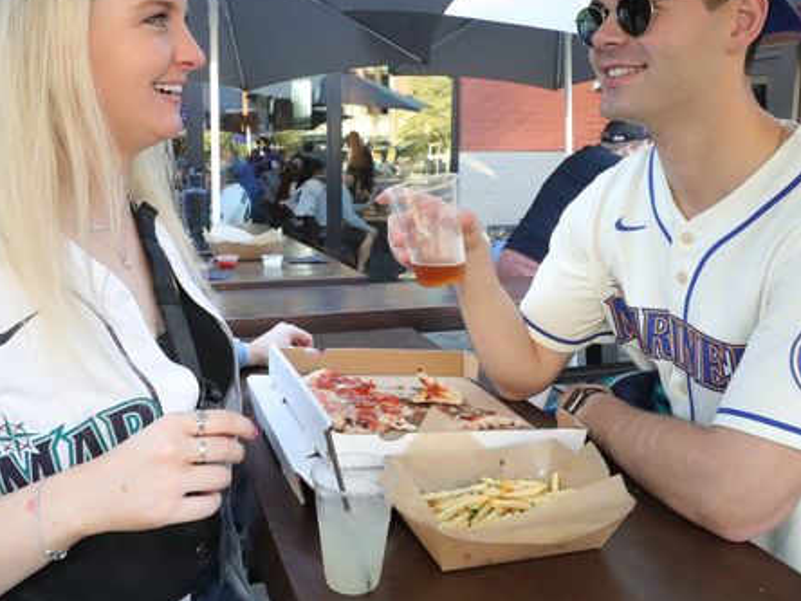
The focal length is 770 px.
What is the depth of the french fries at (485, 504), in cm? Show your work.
Endpoints: (430, 513), (561, 480)
Physical span: about 21.7 cm
Apparent span = sqrt((561 - 430)^2 + (513 - 480)^2) = 135 px
Depth = focal length * physical span / apparent span = 770 * 21.7 / 135 = 123.8 cm
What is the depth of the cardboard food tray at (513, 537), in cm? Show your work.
Endpoints: (394, 508), (620, 475)
Physical span: about 32.9 cm
Apparent span = sqrt((620 - 394)^2 + (508 - 475)^2) = 228 px
Depth = focal length * physical span / apparent span = 770 * 32.9 / 228 = 111.1 cm
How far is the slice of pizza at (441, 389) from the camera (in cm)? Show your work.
Endpoints: (414, 394), (464, 400)
Physical span: about 11.5 cm
Apparent span = sqrt((464 - 414)^2 + (400 - 394)^2) = 50 px
Depth = focal length * physical span / apparent span = 770 * 11.5 / 50 = 177.1 cm
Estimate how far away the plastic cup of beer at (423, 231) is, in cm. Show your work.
Endpoints: (416, 180), (435, 286)
Physical span: about 23.8 cm
Apparent span = sqrt((435 - 416)^2 + (286 - 180)^2) = 108 px
Depth = focal length * physical span / apparent span = 770 * 23.8 / 108 = 169.7 cm
